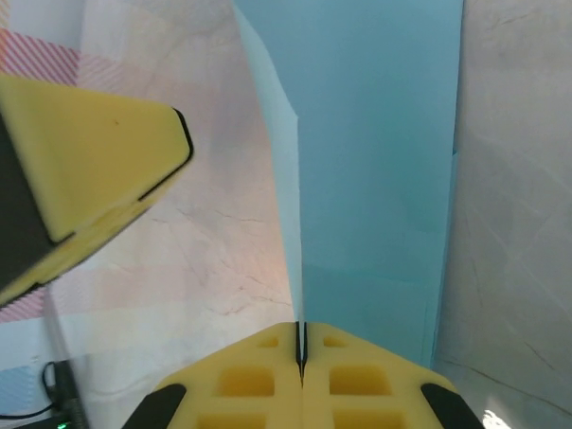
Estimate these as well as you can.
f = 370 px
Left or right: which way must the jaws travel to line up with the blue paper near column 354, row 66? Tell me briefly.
Right, judging by the image.

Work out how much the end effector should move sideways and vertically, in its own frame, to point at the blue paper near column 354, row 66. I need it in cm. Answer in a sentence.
Shift 1.8 centimeters right and 5.8 centimeters up.

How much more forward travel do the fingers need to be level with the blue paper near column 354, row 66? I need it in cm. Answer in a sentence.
The blue paper near column 354, row 66 is 6.6 centimeters ahead.

